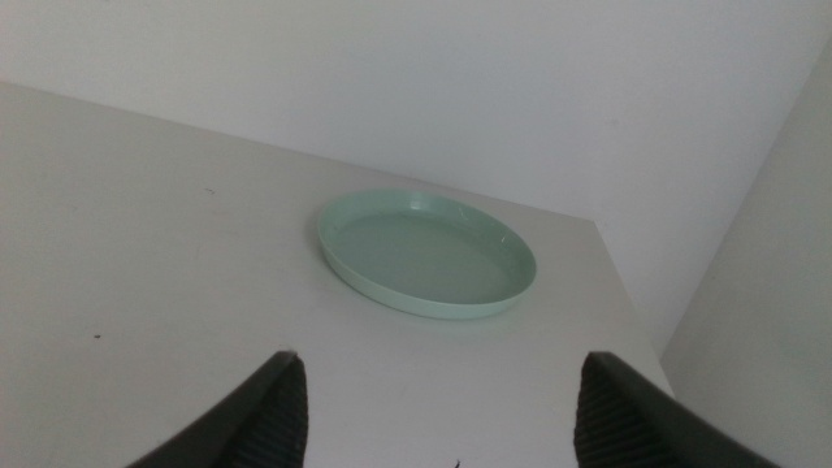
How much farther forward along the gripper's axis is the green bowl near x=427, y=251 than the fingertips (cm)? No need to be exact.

38

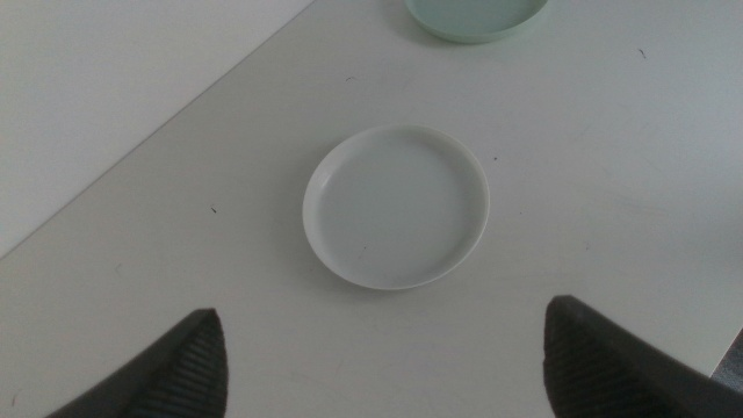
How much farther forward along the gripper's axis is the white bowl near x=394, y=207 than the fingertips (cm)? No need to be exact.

41

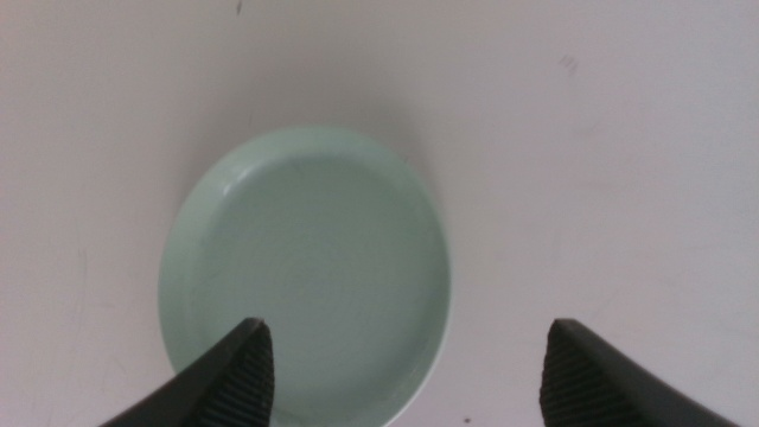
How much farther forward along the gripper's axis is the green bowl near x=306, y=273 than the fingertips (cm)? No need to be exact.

19

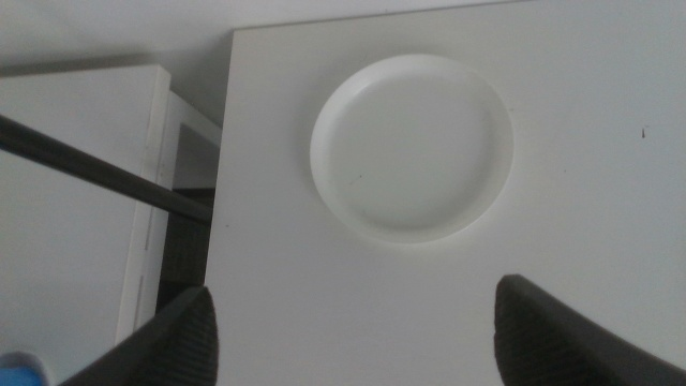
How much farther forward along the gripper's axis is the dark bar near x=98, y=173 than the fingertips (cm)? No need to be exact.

23

